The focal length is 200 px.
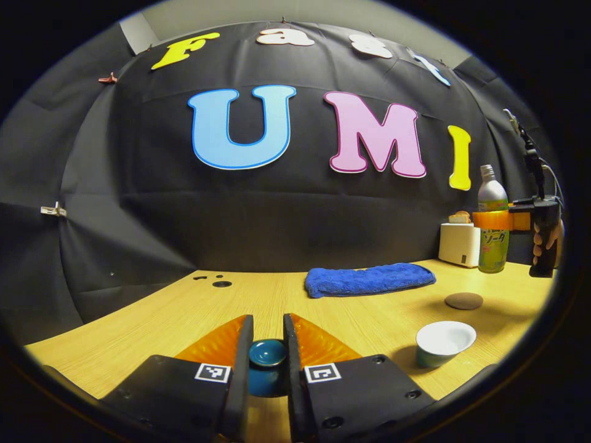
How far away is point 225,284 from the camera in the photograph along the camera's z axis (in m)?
0.492

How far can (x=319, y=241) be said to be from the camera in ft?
1.981

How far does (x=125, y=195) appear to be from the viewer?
1.600 ft

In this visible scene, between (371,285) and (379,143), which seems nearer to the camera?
(371,285)

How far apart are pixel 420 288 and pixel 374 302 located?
152mm

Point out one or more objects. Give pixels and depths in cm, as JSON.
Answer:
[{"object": "lid", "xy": [268, 354], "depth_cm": 8.7}]

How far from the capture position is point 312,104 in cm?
52.6

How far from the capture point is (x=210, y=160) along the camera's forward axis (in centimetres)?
51.6

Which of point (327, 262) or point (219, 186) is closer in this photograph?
point (219, 186)

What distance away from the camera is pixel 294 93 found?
20.13 inches

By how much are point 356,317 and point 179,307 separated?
0.345m

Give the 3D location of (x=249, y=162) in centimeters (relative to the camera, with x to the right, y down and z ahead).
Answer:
(-12.9, -19.5, 53.1)

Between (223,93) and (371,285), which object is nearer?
(371,285)

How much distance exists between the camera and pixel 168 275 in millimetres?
568

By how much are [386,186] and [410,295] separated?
0.387 m

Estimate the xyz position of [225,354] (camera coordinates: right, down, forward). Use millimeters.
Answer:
(-32, 75, 72)

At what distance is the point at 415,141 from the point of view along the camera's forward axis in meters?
0.564

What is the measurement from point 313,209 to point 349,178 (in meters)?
0.158
